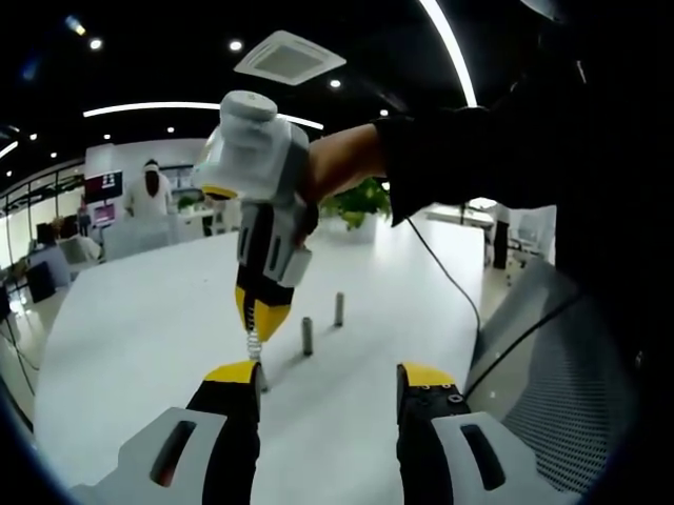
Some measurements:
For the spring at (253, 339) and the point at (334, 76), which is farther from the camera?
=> point at (334, 76)
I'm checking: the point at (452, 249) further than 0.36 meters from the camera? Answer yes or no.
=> Yes.
